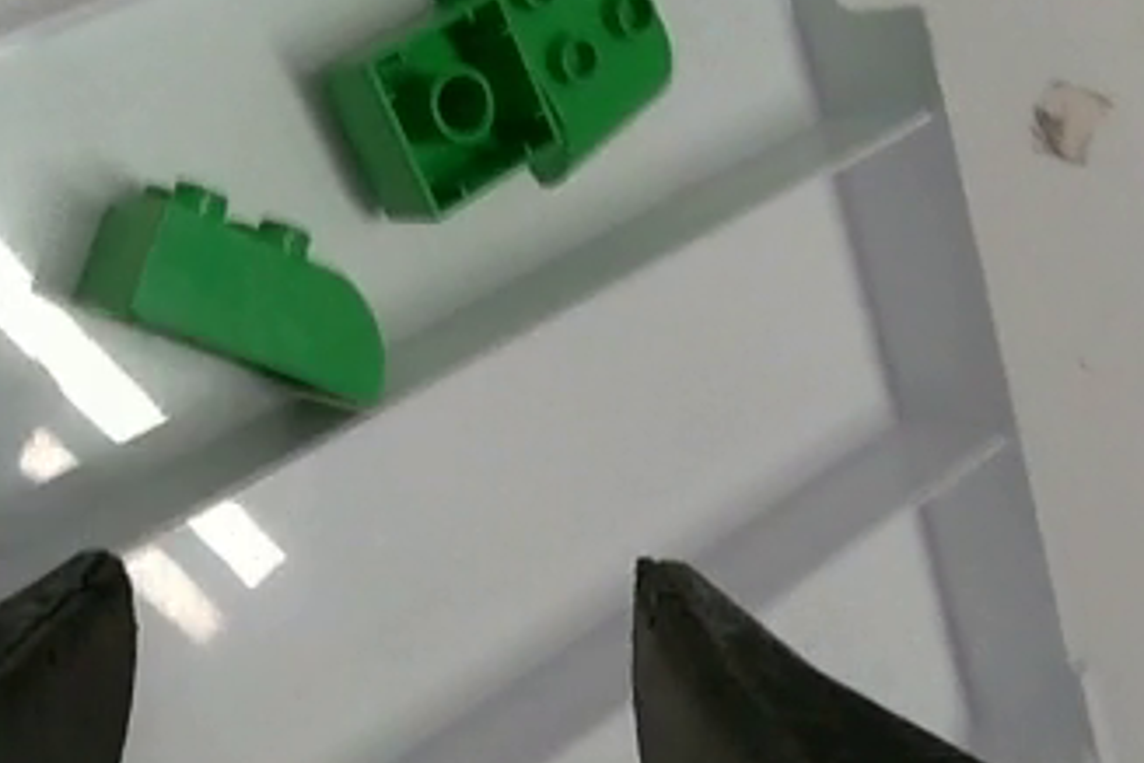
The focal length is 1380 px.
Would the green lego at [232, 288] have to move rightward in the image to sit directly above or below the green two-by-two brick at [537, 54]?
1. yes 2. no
1
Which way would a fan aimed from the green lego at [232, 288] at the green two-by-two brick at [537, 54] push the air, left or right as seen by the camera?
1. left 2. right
2
